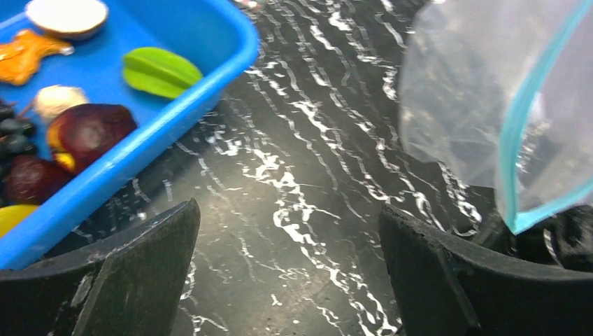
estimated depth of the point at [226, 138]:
15.8 in
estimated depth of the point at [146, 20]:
15.3 in
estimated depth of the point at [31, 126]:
12.6 in
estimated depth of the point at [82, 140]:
11.2 in
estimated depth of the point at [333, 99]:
18.4 in
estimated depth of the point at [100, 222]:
13.0 in
